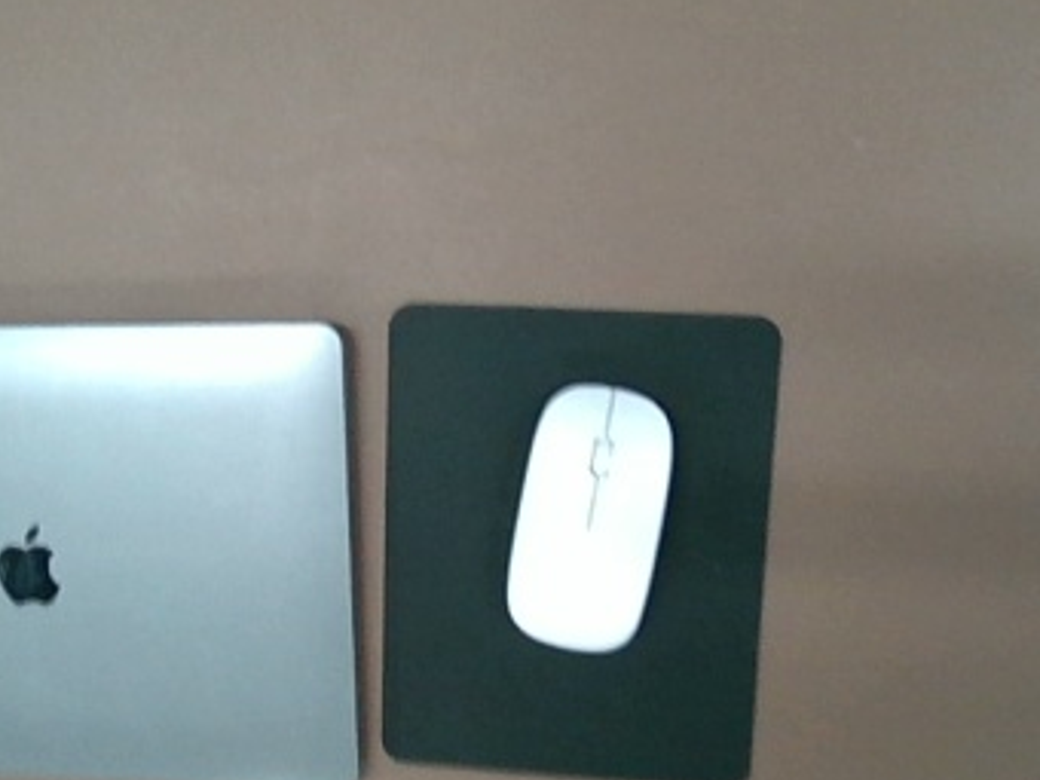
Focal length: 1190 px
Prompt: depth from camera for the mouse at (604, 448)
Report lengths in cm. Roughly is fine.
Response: ~48 centimeters

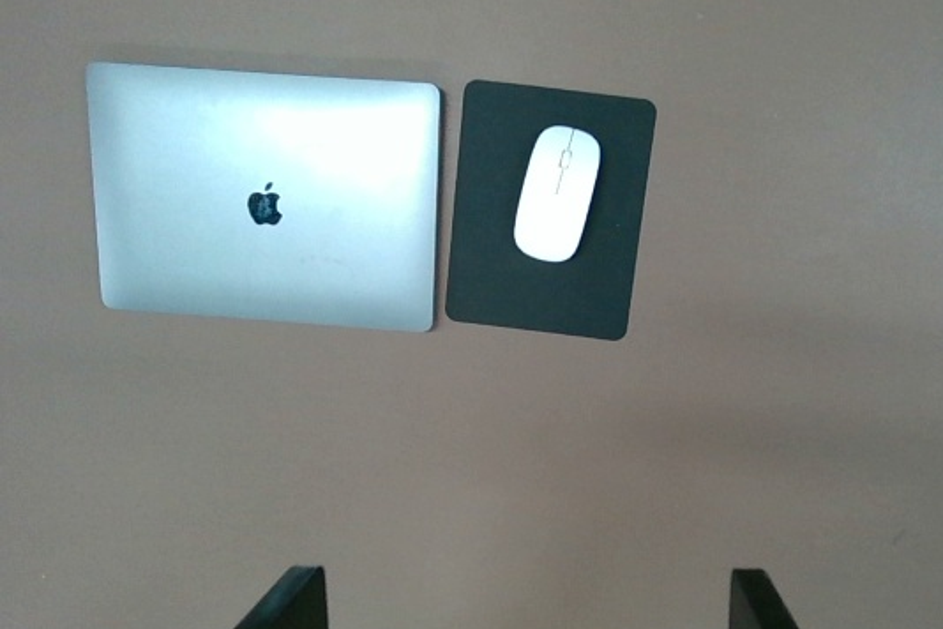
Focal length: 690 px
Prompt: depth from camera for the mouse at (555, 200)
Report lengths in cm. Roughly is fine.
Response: ~57 centimeters

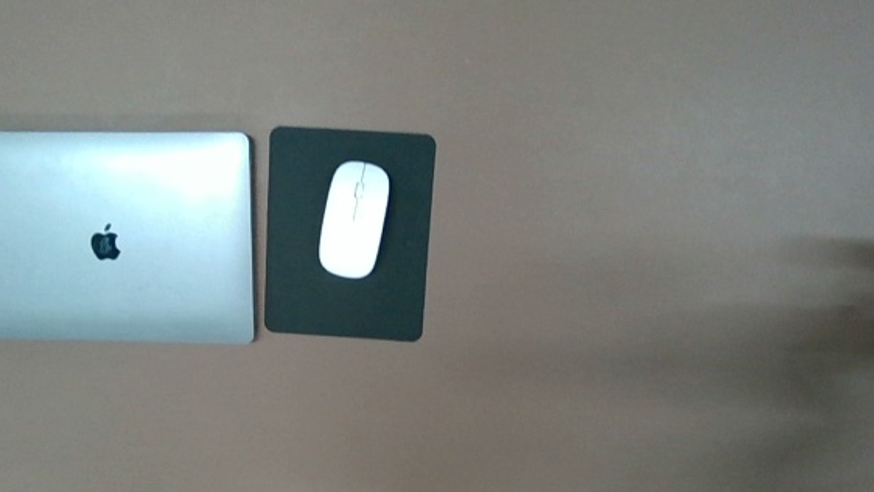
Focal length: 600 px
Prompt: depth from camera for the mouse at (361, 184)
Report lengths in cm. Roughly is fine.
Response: ~58 centimeters

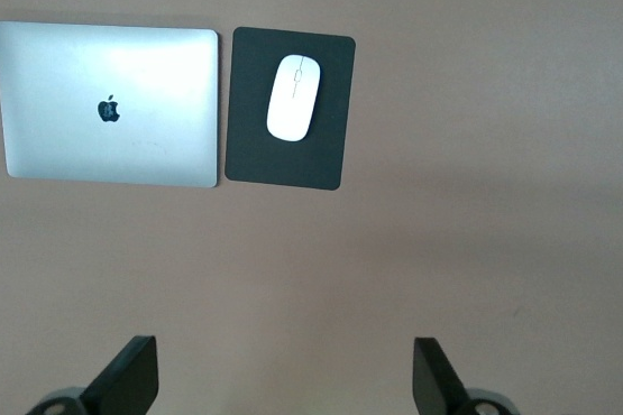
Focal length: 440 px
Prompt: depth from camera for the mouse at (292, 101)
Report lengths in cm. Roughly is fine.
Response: ~57 centimeters

